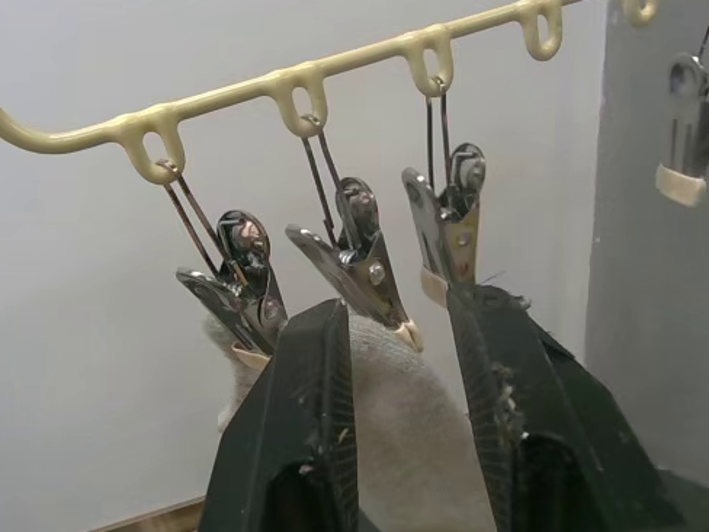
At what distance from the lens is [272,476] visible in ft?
0.208

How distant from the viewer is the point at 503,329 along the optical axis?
0.080 m

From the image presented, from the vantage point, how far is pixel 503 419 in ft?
0.219

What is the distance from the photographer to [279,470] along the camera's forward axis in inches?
2.51

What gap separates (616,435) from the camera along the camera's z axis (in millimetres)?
65

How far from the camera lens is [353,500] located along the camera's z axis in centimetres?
7.2

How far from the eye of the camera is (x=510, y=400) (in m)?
0.068

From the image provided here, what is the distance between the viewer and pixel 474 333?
8.2 cm
